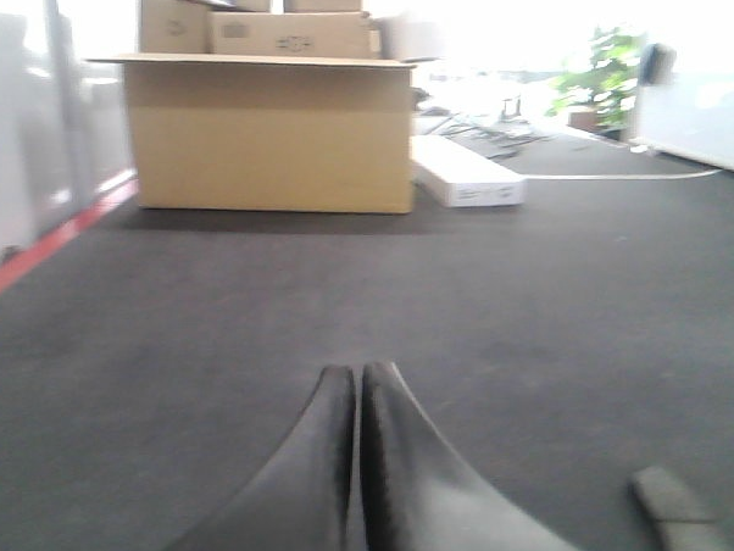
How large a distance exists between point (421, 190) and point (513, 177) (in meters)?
0.188

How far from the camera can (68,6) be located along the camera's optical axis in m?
0.999

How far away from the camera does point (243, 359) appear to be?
0.530 meters

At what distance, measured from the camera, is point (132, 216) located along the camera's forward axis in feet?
3.177

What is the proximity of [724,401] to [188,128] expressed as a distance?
0.800 meters

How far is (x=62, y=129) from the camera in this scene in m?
0.983

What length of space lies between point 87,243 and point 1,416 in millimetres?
432

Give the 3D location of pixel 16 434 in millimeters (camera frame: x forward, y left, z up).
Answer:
(422, 244, -111)

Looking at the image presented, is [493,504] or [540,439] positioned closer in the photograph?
[493,504]

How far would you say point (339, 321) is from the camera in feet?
1.993

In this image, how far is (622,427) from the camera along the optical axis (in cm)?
44.8

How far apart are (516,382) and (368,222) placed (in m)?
0.508

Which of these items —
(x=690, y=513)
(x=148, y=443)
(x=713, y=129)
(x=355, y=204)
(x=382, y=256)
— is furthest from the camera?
(x=713, y=129)

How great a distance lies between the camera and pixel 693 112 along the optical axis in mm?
1552

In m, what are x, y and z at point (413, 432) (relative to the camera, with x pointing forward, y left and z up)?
(0.091, -0.007, -0.023)

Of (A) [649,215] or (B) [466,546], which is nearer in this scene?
(B) [466,546]

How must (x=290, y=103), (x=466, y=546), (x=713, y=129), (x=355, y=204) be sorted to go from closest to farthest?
(x=466, y=546) → (x=290, y=103) → (x=355, y=204) → (x=713, y=129)

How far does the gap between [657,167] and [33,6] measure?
53.65 inches

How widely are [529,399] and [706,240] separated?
589 millimetres

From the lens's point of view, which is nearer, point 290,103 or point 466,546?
point 466,546

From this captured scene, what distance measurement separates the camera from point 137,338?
56.4cm

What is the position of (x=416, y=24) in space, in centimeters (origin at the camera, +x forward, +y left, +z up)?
(84.1, -6.9, 35.4)

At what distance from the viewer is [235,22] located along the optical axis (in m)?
0.924
